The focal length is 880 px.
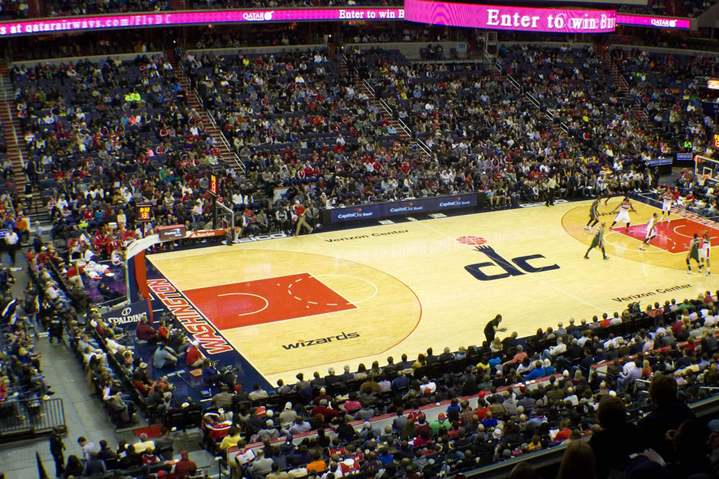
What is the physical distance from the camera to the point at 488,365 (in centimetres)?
1995

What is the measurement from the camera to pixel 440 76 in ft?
148

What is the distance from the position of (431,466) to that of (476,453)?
0.74 metres

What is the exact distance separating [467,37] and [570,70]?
6.00m

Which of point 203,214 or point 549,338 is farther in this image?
point 203,214

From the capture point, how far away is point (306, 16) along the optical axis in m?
42.7

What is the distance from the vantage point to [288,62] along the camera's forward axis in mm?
42954

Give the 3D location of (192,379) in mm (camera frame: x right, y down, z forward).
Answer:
(-3913, 3285, 20893)

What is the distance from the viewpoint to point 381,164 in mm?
37154

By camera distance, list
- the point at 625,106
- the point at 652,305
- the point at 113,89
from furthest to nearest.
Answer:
the point at 625,106
the point at 113,89
the point at 652,305

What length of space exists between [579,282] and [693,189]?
1266cm

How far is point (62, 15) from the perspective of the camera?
37879mm

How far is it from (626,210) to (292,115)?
1532 cm

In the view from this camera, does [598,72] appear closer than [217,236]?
No

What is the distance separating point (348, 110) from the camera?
40.5 metres

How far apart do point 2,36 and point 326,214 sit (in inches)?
612

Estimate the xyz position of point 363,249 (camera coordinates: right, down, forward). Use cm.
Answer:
(16, 37, 3119)

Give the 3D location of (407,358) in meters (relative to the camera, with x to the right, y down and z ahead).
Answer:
(1.18, 2.91, 21.46)

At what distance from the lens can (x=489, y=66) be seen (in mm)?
47385

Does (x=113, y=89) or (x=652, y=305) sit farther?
(x=113, y=89)

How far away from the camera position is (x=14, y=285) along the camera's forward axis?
26744 mm

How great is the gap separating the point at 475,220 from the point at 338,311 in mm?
11297

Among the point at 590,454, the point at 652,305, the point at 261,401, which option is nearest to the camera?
the point at 590,454
